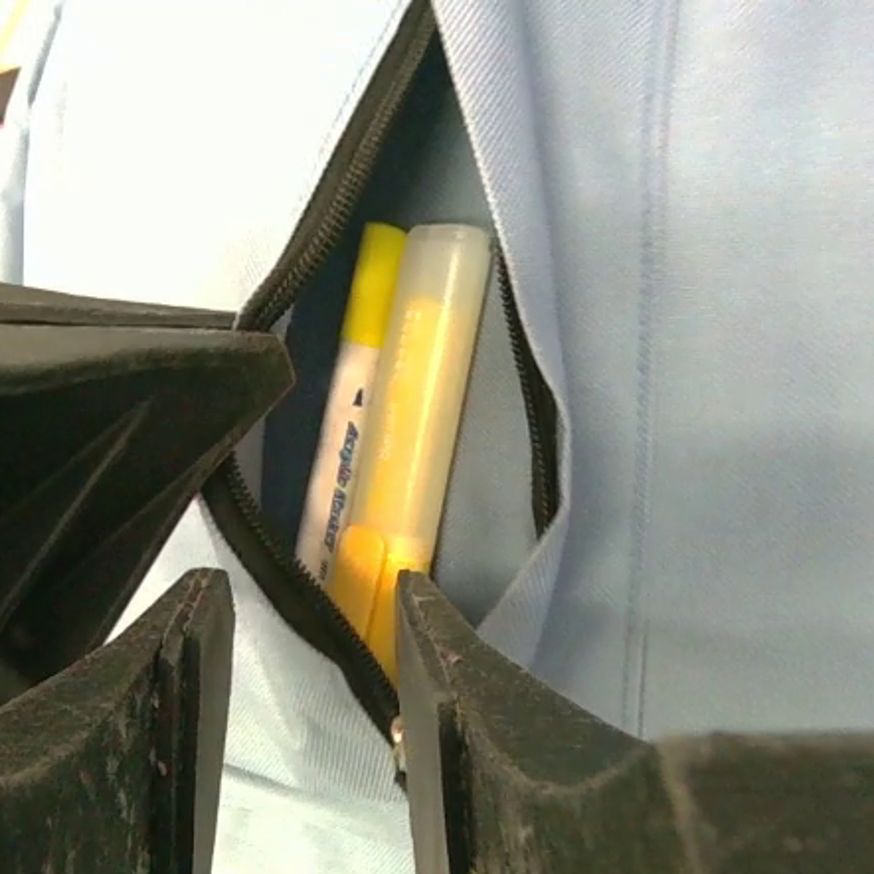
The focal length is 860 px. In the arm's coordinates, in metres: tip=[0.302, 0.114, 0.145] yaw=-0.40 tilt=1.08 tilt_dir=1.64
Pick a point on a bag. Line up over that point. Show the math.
Bag: pixel (809, 509)
Spot straight below the gripper: (311, 587)
Error right in the image ≈ 0.061 m
Error up in the image ≈ 0.012 m
Image right, in the arm's axes = (cos(yaw), sin(yaw)) = (cos(-0.40), sin(-0.40)) = (0.921, -0.389)
Image up, in the arm's axes = (-sin(yaw), cos(yaw)) = (0.389, 0.921)
Move = error right × image right + error up × image up = 0.061 × (0.921, -0.389) + 0.012 × (0.389, 0.921) = (0.061, -0.013) m
New position = tip + move = (0.302, 0.114) + (0.061, -0.013) = (0.363, 0.101) m
Length of the move = √(0.061² + (-0.013)²) = 0.062 m
Already lined up (within 0.02 m)? 0.062 ≥ 0.02, so no
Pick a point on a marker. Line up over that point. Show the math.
Marker: pixel (386, 544)
Spot straight below the gripper: (311, 587)
Error right in the image ≈ -0.020 m, ignoring height (the point only appears right of the landing spot because of the viewpoint)
Error up in the image ≈ 0.004 m
Image right, in the arm's axes = (cos(yaw), sin(yaw)) = (cos(-0.40), sin(-0.40)) = (0.921, -0.389)
Image up, in the arm's axes = (-sin(yaw), cos(yaw)) = (0.389, 0.921)
Move = error right × image right + error up × image up = -0.020 × (0.921, -0.389) + 0.004 × (0.389, 0.921) = (-0.017, 0.011) m
New position = tip + move = (0.302, 0.114) + (-0.017, 0.011) = (0.285, 0.125) m
Length of the move = √((-0.017)² + 0.011²) = 0.02025 m
Already lined up (within 0.02 m)? 0.02025 ≥ 0.02, so no
